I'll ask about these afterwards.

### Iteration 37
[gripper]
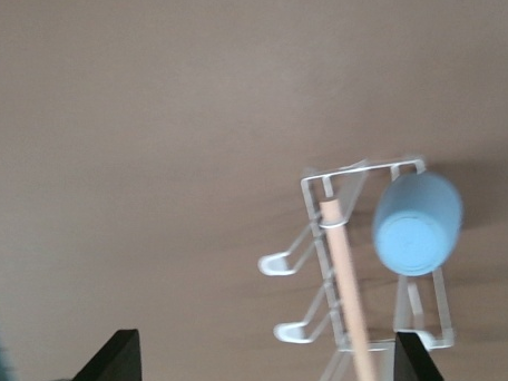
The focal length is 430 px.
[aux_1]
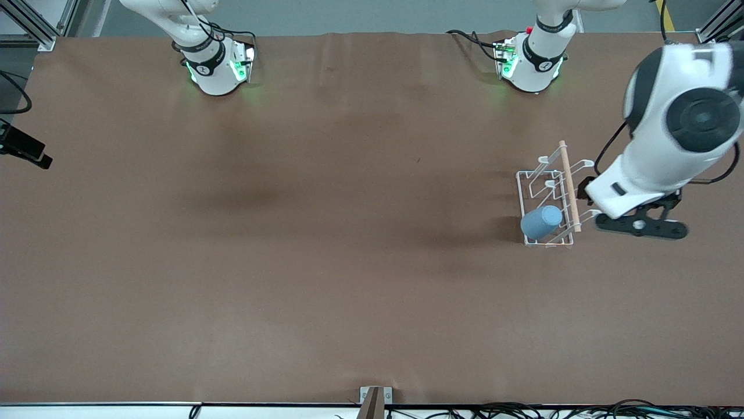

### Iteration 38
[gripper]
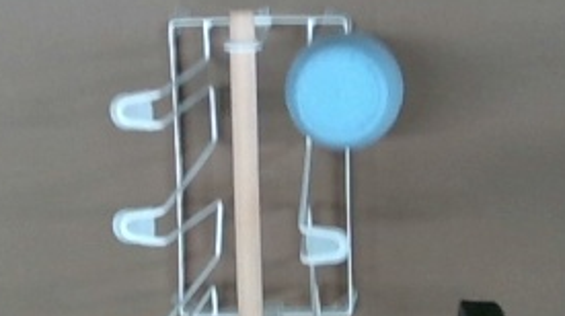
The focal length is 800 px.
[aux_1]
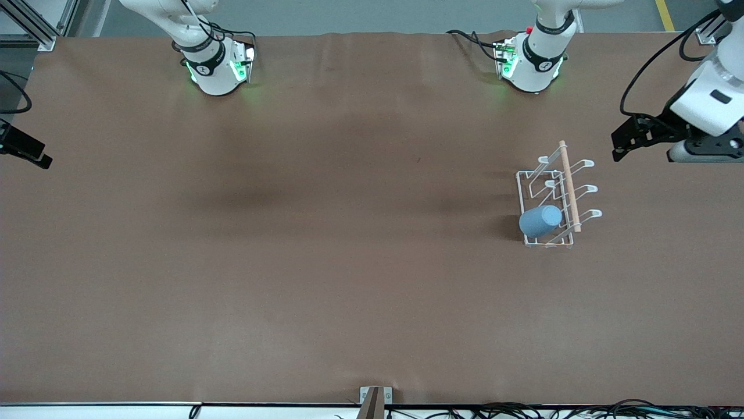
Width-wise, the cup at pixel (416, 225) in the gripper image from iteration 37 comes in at 6.6 centimetres.
